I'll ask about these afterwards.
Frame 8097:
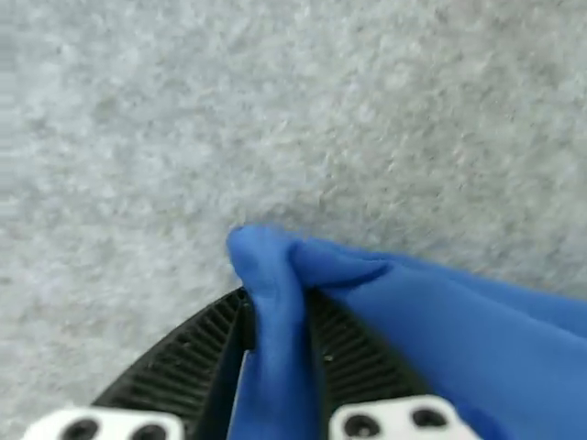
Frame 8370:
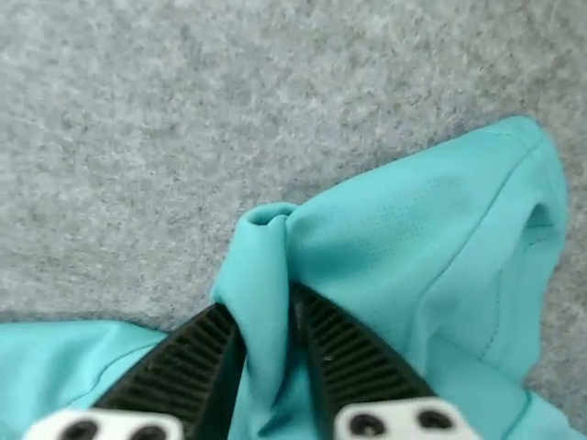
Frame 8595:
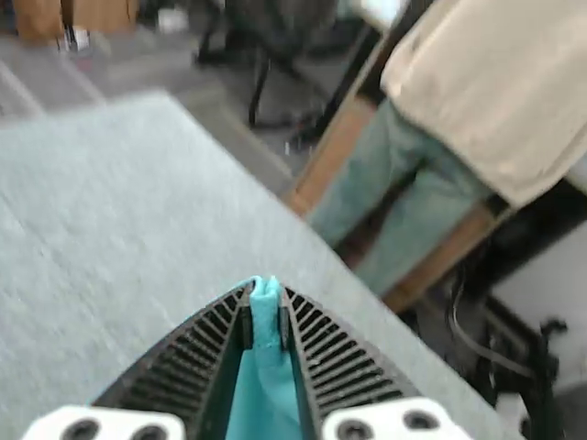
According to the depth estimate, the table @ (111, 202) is 50.4 cm from the camera.
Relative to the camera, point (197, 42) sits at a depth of 213.3 cm.
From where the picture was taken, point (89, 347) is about 39.4 cm away.
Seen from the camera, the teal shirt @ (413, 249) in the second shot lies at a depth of 11.8 cm.
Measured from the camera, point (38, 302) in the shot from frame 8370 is 14.1 cm away.
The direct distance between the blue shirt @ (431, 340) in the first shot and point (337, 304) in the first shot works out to 3.4 cm.
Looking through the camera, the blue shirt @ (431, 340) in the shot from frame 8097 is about 12.6 cm away.
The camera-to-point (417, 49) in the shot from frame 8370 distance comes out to 12.1 cm.
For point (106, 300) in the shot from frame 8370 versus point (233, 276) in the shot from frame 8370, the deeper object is point (106, 300) in the shot from frame 8370.
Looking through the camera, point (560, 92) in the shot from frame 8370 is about 12.4 cm away.
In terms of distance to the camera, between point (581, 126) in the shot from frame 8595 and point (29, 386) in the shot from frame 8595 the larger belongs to point (581, 126) in the shot from frame 8595.
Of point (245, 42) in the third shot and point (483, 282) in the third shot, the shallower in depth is point (483, 282) in the third shot.
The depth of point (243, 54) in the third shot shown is 204.2 cm.
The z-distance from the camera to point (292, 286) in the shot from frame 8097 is 11.8 cm.
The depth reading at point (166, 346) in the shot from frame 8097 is 9.6 cm.
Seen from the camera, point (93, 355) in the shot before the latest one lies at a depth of 13.2 cm.
